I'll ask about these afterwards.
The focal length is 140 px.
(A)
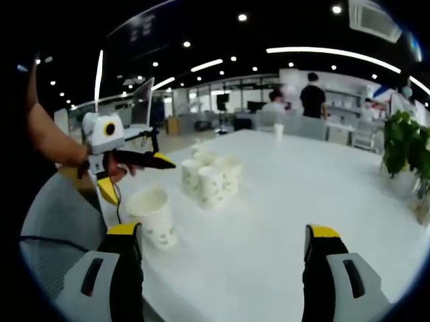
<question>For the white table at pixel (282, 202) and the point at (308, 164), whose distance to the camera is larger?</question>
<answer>The point at (308, 164).</answer>
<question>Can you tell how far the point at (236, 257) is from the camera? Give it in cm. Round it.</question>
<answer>19 centimetres.</answer>
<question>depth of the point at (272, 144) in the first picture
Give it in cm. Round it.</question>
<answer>79 centimetres.</answer>
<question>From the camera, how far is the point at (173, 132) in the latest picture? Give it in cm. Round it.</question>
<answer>508 centimetres.</answer>
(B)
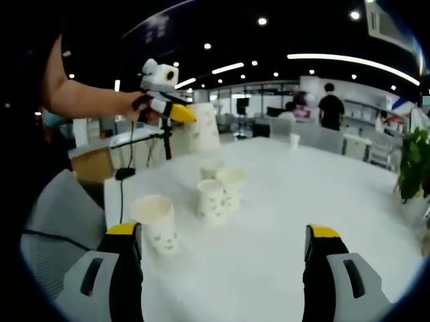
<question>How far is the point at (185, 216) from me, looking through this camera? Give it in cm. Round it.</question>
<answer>31 centimetres.</answer>
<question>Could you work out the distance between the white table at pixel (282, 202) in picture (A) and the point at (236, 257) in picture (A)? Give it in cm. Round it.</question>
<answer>18 centimetres.</answer>
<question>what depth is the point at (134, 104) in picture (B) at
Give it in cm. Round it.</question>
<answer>24 centimetres.</answer>
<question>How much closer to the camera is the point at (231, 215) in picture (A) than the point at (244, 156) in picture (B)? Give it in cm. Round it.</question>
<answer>44 centimetres.</answer>
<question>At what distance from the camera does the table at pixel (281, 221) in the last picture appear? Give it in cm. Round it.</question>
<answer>28 centimetres.</answer>
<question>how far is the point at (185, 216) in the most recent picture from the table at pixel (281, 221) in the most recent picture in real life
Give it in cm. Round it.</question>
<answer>22 centimetres.</answer>
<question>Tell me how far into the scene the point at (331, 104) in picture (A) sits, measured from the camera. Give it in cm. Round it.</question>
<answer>312 centimetres.</answer>
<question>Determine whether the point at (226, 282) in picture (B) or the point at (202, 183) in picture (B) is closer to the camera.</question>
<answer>The point at (226, 282) in picture (B).</answer>
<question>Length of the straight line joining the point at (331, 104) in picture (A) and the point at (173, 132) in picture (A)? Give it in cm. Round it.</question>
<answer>564 centimetres.</answer>
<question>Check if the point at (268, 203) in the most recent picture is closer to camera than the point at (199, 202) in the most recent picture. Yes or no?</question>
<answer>No.</answer>
